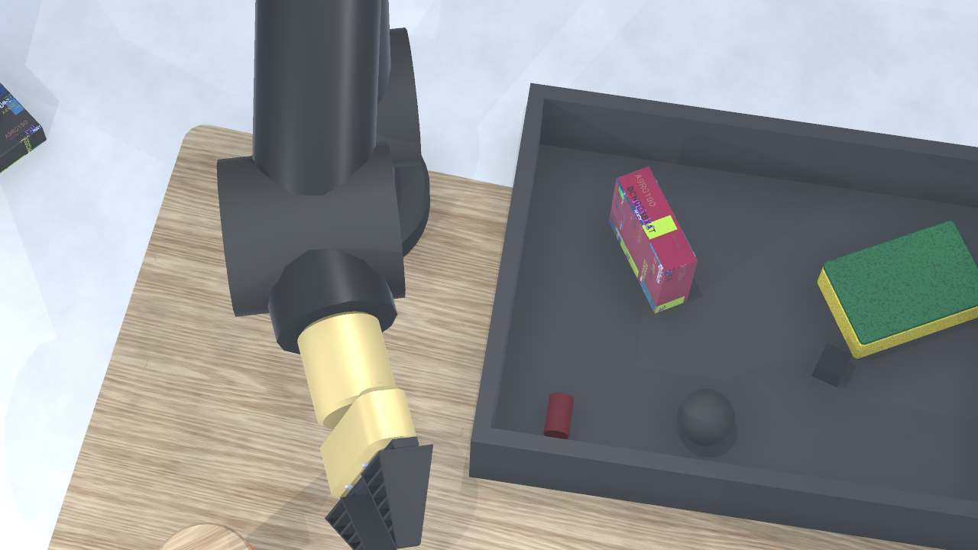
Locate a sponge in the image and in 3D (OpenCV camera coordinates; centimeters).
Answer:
[901,289], at (31.5, 1.1, 152.1)

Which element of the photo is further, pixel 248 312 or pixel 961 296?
pixel 961 296

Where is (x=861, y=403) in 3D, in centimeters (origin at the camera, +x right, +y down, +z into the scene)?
(28.3, 9.8, 151.5)

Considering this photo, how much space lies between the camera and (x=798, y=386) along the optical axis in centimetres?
152.0

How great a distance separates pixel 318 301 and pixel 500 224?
0.40 meters

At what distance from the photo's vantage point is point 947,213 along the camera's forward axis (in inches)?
62.51

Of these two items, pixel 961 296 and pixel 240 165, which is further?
pixel 961 296

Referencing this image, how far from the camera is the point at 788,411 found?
4.958ft

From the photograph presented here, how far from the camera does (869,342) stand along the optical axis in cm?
150.4

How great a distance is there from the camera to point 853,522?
1.45 metres

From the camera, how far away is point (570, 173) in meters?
1.59

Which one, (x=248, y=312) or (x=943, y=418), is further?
(x=943, y=418)

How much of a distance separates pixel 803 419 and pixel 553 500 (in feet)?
0.66

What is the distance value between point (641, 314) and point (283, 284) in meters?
0.41

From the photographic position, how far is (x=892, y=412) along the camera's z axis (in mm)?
1513

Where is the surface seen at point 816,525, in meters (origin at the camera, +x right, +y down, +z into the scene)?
(0.240, 0.184, 1.465)

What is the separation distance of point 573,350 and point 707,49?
29.8 centimetres

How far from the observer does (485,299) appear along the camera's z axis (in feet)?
5.08
